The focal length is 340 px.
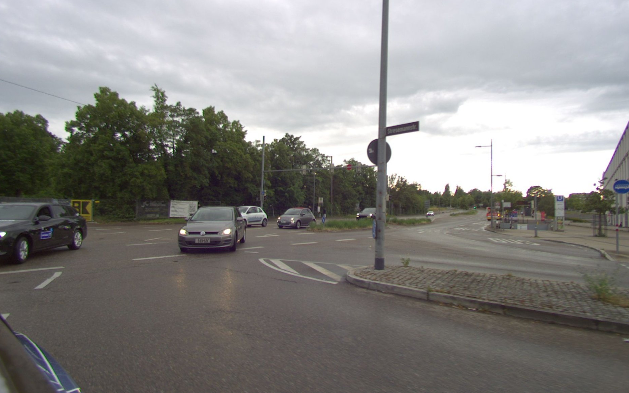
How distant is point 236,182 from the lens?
3935cm

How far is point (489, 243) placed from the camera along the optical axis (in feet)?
55.7

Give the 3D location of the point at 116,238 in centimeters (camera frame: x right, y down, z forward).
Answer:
(-819, 169, 1391)

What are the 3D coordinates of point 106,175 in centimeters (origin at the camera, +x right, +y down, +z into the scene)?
(-1811, -175, 2924)

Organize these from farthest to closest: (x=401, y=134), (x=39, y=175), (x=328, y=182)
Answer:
(x=328, y=182), (x=39, y=175), (x=401, y=134)

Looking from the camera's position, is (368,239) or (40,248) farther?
(368,239)

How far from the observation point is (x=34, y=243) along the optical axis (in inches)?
334

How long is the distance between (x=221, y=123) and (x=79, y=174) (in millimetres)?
15660

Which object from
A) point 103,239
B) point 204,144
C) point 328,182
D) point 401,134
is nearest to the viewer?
point 401,134

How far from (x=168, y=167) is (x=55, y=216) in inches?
886

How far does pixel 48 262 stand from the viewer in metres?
7.96

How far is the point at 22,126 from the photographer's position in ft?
139

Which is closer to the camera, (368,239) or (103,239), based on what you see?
(103,239)

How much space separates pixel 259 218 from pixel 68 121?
22154 mm

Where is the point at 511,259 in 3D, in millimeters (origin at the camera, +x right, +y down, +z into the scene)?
(6131, 1906, 10557)

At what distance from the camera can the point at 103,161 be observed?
1173 inches

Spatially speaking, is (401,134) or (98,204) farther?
(98,204)

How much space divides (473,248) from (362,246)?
4742 millimetres

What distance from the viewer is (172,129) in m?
31.2

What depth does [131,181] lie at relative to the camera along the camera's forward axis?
29.6 metres

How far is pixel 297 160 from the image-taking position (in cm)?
6143

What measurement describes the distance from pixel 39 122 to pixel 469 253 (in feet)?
170

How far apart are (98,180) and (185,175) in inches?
288
